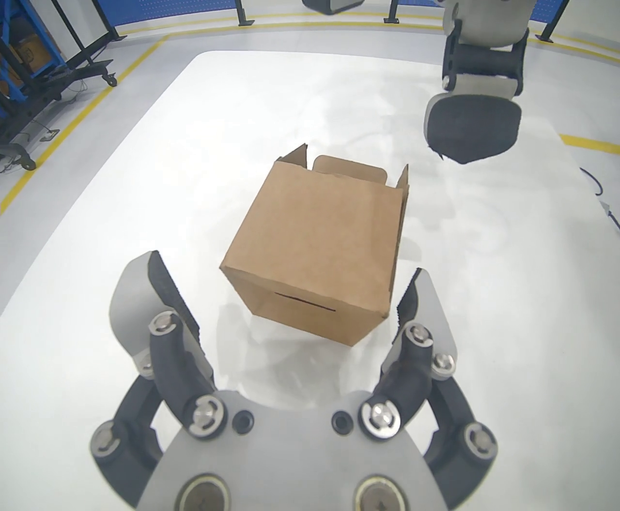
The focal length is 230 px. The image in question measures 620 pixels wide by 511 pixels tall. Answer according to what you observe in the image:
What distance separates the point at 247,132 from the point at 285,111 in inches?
2.62

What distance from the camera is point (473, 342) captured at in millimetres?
166

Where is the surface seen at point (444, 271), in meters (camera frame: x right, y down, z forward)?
(0.127, 0.010, 0.195)

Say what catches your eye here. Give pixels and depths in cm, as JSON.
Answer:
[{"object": "carton", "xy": [319, 251], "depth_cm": 10.8}, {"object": "table", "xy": [290, 97], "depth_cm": 33.0}]

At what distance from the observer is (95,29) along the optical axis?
6.961ft

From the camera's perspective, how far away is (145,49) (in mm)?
2094

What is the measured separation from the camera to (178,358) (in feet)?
0.236

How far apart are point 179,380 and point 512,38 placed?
9.69 inches

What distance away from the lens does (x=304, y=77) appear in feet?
1.175

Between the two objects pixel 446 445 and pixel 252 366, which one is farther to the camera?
pixel 252 366

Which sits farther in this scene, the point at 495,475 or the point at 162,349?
the point at 495,475

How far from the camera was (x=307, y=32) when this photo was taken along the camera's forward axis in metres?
1.985

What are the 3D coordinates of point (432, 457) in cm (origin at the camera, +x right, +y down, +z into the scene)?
(4.1, 5.9, 6.5)

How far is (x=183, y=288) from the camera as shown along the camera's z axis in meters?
0.192

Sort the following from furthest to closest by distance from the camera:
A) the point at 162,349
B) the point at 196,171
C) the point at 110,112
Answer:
the point at 110,112 > the point at 196,171 > the point at 162,349

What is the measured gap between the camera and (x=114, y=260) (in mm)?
207

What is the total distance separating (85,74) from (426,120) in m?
2.620

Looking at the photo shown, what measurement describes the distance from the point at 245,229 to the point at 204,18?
130.58 inches
